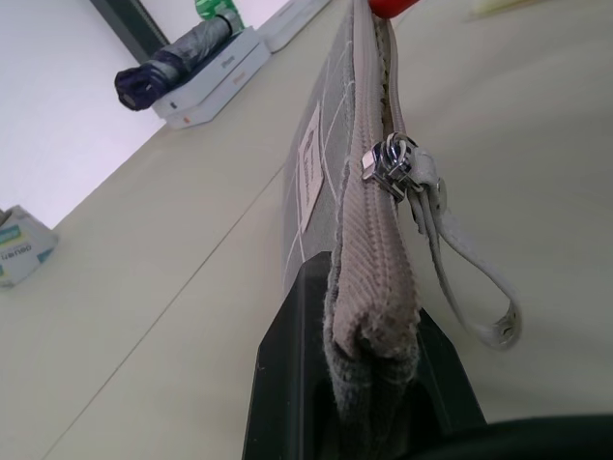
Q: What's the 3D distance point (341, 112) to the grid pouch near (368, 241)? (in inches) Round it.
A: 3
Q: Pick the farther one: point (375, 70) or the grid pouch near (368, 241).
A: point (375, 70)
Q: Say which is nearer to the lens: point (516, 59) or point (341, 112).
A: point (341, 112)
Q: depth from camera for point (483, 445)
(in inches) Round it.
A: 2
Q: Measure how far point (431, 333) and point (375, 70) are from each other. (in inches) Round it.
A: 3
